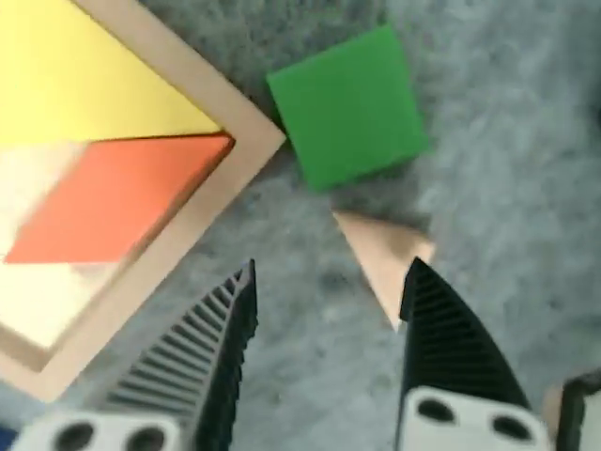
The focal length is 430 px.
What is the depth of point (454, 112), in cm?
12.1
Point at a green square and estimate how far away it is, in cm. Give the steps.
Position in the image: (349, 105)
Opposite edges: (286, 134), (411, 87)
Span in pixels = sqrt((411 - 286)**2 + (134 - 87)**2) = 134 px
True span ~ 3.5 cm
Depth = focal length * true span / span in pixels = 430 * 3.5 / 134 = 11.2 cm
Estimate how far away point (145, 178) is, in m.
0.12
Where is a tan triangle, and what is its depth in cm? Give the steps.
Position in the image: (385, 258)
Opposite edges: (363, 271), (427, 237)
Span in pixels = sqrt((427 - 363)**2 + (271 - 237)**2) = 72 px
True span ~ 2.3 cm
Depth = focal length * true span / span in pixels = 430 * 2.3 / 72 = 13.7 cm
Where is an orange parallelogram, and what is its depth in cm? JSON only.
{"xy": [123, 193], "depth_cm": 11.8}
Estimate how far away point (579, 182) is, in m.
0.13
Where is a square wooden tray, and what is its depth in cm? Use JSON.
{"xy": [254, 141], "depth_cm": 11.5}
